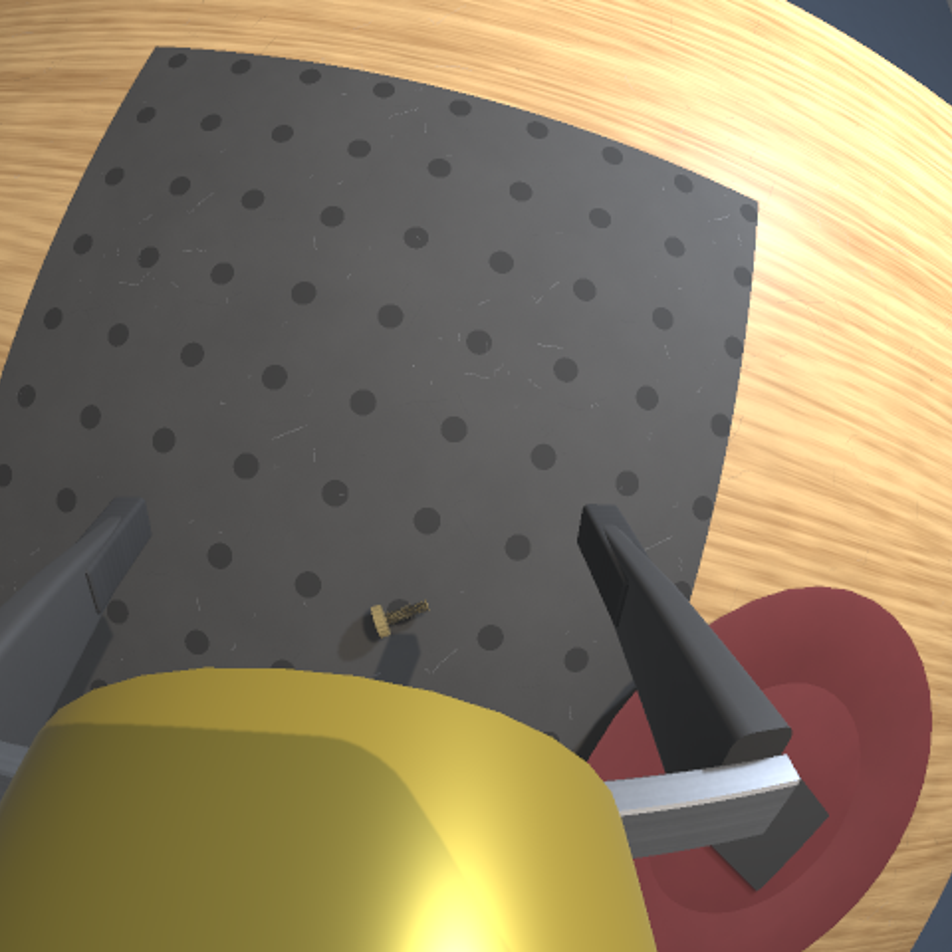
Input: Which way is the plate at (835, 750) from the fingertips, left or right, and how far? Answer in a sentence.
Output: The lateral shift required before the jaws line up with the plate at (835, 750) is 259 millimetres to the right.
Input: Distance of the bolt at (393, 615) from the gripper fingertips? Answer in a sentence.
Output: From the end effector fingertips to the bolt at (393, 615) it is 124 millimetres.
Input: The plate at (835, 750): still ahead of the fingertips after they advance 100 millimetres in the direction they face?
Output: Nope.
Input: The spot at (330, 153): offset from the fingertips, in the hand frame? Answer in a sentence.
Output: The end effector reaches the spot at (330, 153) with its fingertips after moving 28 millimetres to the left, 103 millimetres up and 201 millimetres forward.
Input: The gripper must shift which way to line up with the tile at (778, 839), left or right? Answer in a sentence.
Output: To center on the tile at (778, 839), the arm must translate right.
